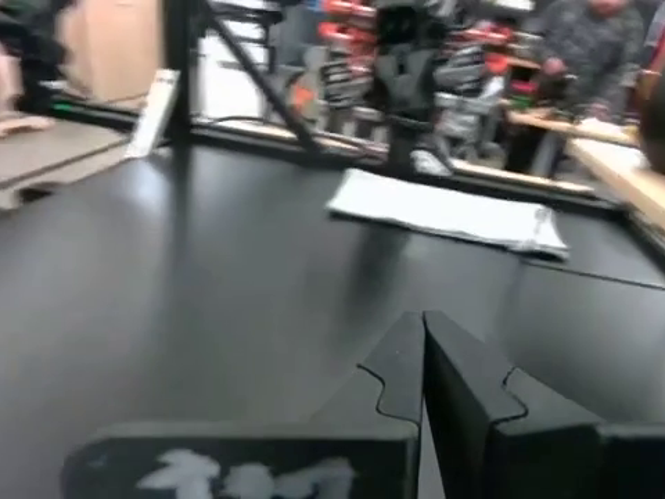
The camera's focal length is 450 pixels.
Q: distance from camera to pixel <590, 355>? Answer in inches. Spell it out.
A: Fourteen inches.
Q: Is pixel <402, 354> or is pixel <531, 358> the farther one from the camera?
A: Pixel <531, 358>.
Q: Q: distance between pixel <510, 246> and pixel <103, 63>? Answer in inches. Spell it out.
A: One hundred forty-six inches.
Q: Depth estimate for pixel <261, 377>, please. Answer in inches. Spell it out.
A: Twelve inches.
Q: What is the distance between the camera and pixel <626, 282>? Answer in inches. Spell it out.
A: Nineteen inches.
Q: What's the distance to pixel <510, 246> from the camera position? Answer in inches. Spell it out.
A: Twenty-one inches.
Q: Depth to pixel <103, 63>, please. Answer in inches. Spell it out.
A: One hundred thirty-five inches.
